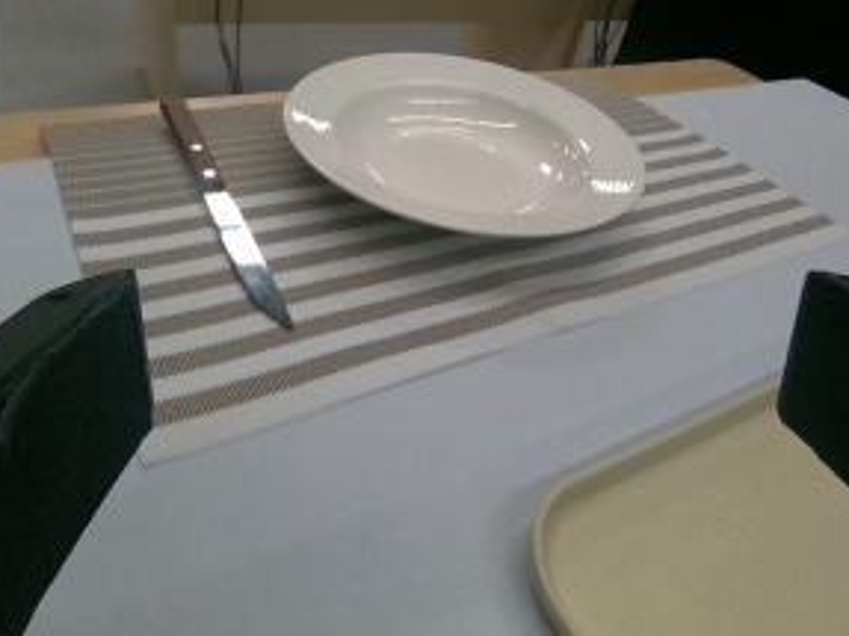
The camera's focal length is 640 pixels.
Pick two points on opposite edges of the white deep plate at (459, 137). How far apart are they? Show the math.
True size ≈ 20.8 cm
Opposite edges: (287, 96), (640, 192)
Size in the image = sqrt((640 - 287)^2 + (192 - 96)^2) = 366 px
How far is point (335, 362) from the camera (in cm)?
27.0
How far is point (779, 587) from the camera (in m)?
0.22
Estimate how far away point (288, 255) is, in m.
0.32
